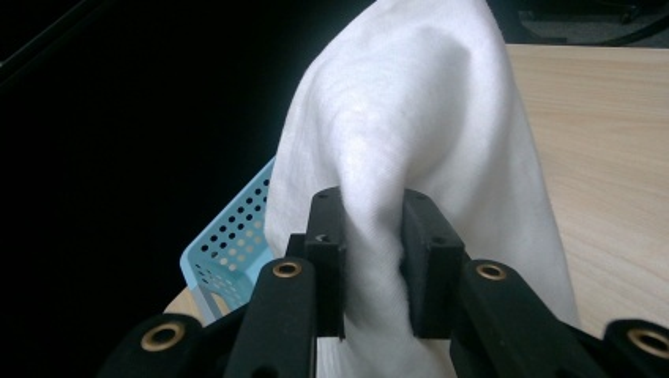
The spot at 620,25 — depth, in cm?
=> ~128.5cm
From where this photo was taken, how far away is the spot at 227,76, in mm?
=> ~934mm
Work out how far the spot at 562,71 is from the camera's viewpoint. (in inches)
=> ~15.5in
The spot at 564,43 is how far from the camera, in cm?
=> ~137.4cm
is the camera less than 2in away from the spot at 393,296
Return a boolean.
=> False
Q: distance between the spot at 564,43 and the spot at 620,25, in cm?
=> ~17.8cm
